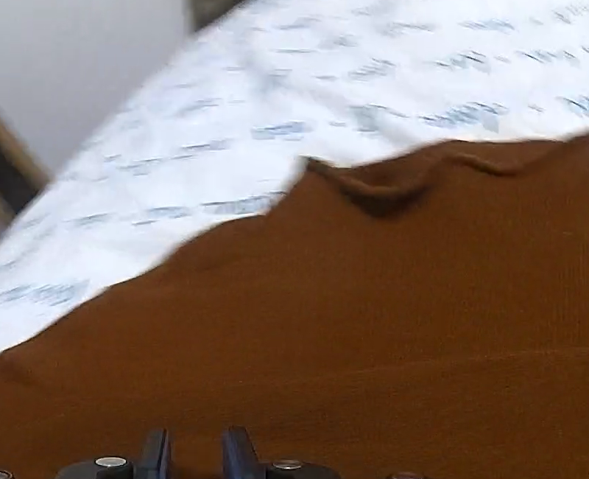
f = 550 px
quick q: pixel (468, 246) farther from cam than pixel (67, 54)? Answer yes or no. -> no
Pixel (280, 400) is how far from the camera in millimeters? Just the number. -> 197
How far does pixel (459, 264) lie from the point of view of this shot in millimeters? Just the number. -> 211
